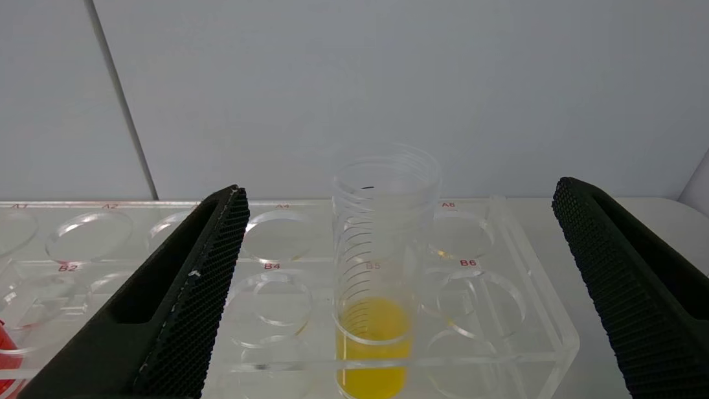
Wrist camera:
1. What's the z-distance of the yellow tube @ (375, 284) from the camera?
approx. 6.2 inches
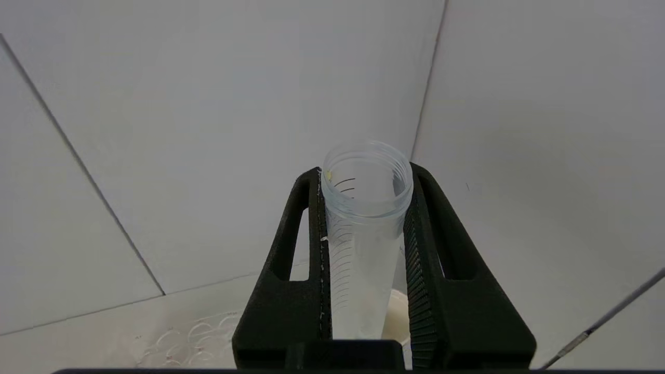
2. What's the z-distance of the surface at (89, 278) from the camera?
approx. 18.0 inches
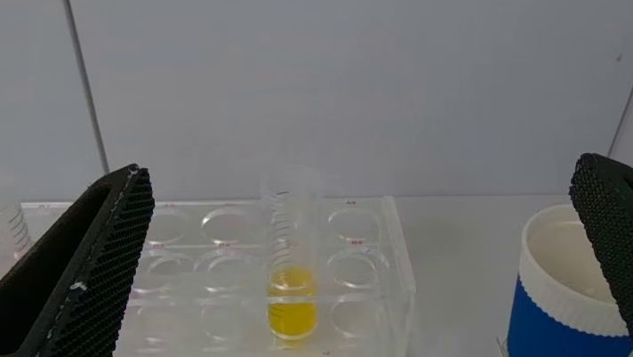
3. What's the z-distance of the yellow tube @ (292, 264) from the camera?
approx. 12.3 inches
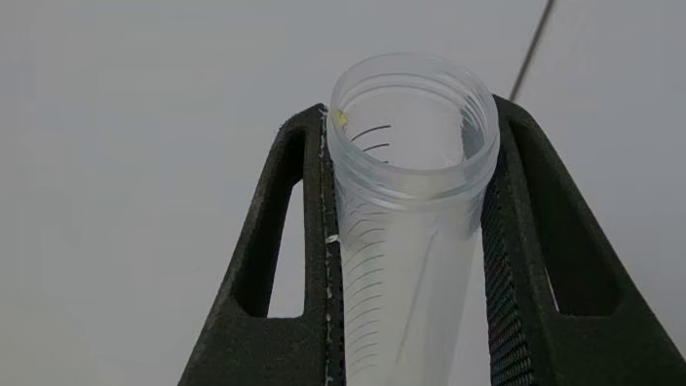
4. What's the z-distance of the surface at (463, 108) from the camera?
approx. 6.6 inches
